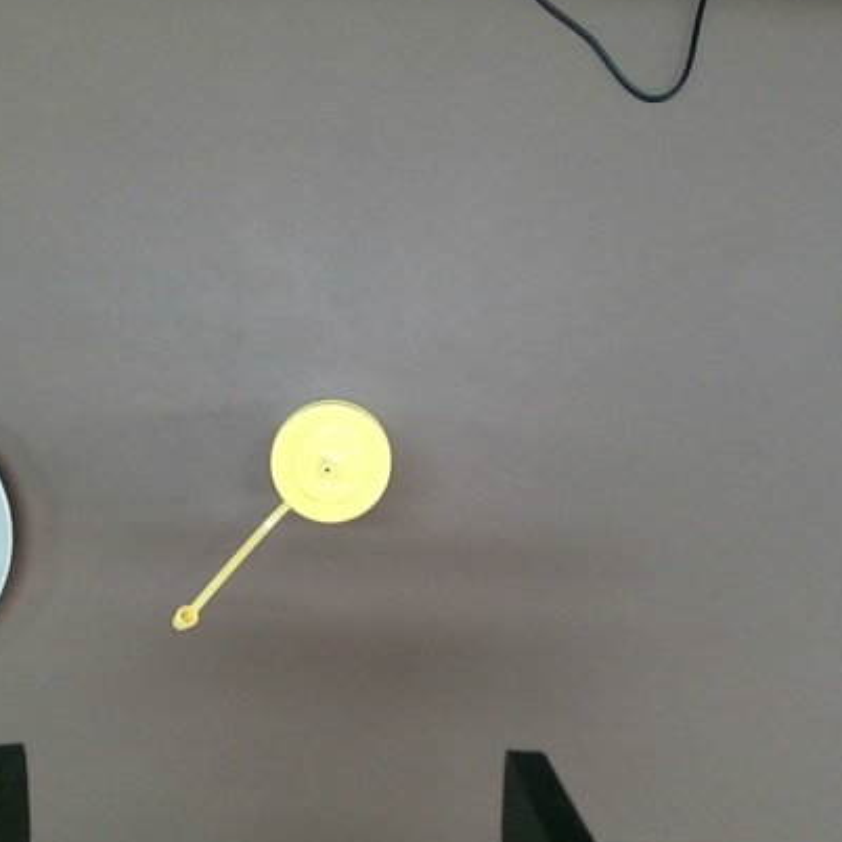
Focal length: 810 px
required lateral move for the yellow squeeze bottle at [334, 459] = right
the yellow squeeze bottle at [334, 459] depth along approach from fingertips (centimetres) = 25.2
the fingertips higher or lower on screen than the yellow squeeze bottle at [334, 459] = lower
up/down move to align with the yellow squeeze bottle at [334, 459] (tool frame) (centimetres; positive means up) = 3.8
